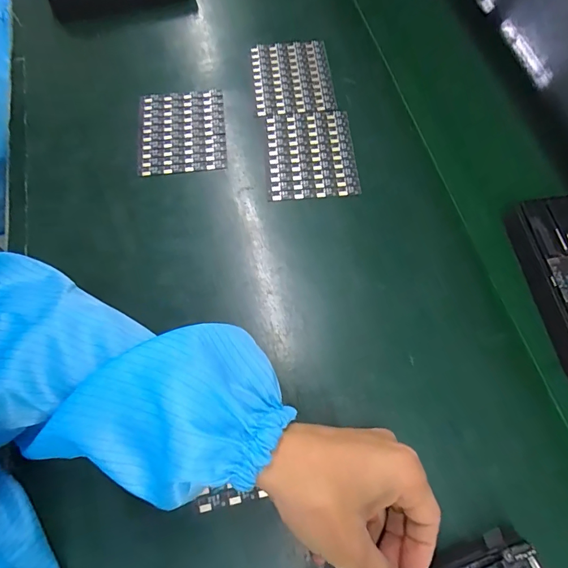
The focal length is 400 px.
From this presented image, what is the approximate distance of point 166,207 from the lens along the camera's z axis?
369 millimetres

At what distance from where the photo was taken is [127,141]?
0.395m

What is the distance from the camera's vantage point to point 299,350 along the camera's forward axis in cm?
31.2

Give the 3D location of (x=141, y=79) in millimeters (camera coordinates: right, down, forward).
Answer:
(-193, -276, 546)

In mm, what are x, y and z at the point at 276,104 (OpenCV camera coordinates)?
(-7, -183, 413)

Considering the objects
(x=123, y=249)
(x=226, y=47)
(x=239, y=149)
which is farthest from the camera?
(x=226, y=47)

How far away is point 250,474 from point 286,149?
291 millimetres

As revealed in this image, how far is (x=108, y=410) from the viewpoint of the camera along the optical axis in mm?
218

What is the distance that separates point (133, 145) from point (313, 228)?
0.640 ft

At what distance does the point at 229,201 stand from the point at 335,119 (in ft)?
0.464

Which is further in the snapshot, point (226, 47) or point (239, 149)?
point (226, 47)

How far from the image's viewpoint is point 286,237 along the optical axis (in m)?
0.350

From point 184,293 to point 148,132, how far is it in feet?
0.582

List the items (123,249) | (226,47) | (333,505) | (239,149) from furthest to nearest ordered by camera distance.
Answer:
(226,47) → (239,149) → (123,249) → (333,505)

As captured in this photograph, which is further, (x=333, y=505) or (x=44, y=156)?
(x=44, y=156)

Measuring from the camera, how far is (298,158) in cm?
38.3

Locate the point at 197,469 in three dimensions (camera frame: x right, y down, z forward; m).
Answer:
(-0.043, 0.091, 0.199)

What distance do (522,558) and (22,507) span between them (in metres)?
0.314

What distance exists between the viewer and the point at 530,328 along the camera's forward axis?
32.2 cm

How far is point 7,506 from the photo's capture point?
0.265 meters

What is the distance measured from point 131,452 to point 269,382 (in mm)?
86

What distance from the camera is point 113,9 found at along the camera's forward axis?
49.3cm

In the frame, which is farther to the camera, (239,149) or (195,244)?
(239,149)
